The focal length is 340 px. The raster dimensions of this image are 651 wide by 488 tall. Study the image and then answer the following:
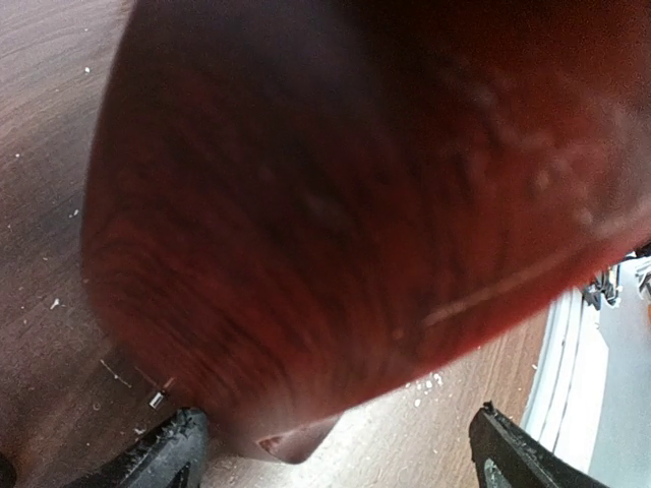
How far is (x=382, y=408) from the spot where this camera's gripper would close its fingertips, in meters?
0.096

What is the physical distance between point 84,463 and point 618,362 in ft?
1.857

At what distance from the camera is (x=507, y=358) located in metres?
0.241

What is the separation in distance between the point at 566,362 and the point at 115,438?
0.370 metres

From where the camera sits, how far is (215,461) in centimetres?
13.0

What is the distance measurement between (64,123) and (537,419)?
408 mm

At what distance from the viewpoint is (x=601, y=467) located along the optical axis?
0.257 meters

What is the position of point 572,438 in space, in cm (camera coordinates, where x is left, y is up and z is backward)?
(-23.2, -18.1, -24.7)

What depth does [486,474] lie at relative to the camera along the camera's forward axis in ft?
0.256

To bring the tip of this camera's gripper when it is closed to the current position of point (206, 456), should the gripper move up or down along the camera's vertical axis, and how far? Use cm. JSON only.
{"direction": "down", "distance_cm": 4.0}

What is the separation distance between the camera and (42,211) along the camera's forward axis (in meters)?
0.130

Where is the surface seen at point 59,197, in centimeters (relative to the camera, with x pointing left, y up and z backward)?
(14.4, 2.9, -13.7)

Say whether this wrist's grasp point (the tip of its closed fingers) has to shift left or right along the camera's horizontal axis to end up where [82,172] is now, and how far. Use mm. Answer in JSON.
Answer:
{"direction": "left", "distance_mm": 138}

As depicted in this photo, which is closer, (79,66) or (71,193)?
(71,193)

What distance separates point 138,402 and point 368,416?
0.118 m

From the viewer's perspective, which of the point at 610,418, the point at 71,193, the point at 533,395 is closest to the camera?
the point at 71,193

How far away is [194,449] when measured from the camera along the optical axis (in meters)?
0.085

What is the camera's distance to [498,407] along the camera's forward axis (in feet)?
0.717

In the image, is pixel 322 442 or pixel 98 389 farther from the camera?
pixel 322 442

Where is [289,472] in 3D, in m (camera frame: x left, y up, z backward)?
(0.022, -0.106, -0.143)

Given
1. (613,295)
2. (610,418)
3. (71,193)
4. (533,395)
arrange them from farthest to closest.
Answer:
(613,295) > (610,418) > (533,395) > (71,193)

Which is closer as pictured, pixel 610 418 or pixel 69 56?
pixel 69 56

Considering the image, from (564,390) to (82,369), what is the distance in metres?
0.374

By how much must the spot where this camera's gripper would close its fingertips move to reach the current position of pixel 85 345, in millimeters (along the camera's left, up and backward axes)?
(113, 11, -29)

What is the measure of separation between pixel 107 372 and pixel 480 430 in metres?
0.149

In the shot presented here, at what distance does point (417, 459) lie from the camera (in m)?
0.175

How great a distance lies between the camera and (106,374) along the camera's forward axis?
0.403ft
